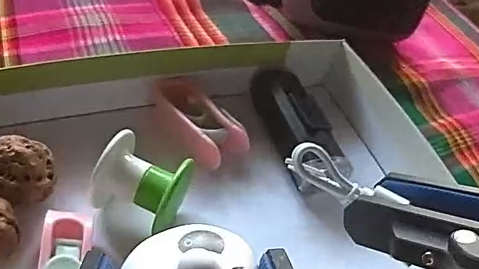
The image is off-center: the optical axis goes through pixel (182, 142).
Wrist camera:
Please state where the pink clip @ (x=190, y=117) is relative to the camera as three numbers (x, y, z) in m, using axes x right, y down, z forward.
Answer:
[0.003, -0.015, 0.203]
